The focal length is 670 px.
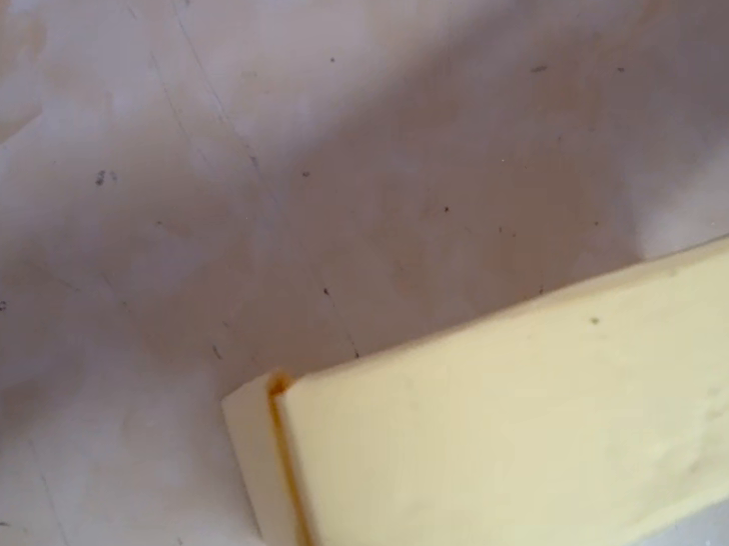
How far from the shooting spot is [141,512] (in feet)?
0.614

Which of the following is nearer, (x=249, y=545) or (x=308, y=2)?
(x=249, y=545)

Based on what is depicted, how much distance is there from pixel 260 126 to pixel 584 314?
0.129 m

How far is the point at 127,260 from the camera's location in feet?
0.642

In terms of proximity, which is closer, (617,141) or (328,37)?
(328,37)

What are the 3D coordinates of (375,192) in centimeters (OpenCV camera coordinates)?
(0.4, -2.4, 21.7)

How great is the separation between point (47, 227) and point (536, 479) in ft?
0.488

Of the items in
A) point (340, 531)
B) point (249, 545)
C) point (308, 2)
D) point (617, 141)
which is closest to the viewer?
point (340, 531)

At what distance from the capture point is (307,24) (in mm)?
219

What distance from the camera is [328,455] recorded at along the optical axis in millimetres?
99

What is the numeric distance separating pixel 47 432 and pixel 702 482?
0.521 ft

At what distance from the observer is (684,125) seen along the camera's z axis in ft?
0.825

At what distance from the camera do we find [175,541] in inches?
7.40

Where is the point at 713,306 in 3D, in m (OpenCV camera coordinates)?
(0.064, 0.006, 0.119)

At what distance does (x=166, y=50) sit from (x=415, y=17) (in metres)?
0.081

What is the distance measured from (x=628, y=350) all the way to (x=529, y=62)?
0.491 ft

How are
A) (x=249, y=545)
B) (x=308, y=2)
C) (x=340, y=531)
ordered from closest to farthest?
(x=340, y=531) < (x=249, y=545) < (x=308, y=2)

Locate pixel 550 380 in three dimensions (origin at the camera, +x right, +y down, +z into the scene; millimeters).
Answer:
(31, 17, 109)

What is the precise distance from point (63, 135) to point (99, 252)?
0.107ft

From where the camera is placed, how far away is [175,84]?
0.677 feet

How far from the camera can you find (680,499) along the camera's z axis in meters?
0.113

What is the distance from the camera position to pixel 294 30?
0.218 meters

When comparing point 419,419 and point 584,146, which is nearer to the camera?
point 419,419
